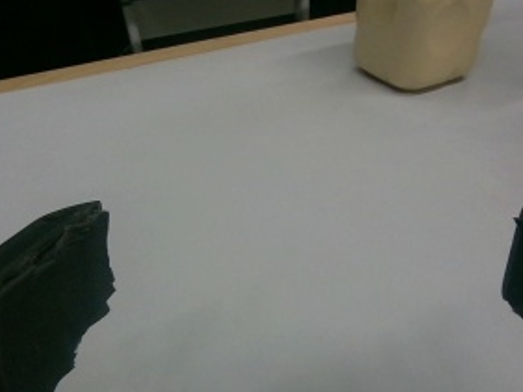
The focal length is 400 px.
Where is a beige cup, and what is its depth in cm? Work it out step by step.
Location: (420, 17)
Edges: (357, 36), (481, 36)
Size in pixels = 481 - 357 = 124 px
True size: about 9.6 cm
Distance from the camera = focal length * true size / size in pixels = 400 * 9.6 / 124 = 31.0 cm
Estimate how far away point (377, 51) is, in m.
0.326
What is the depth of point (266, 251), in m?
0.201
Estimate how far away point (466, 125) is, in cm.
28.6
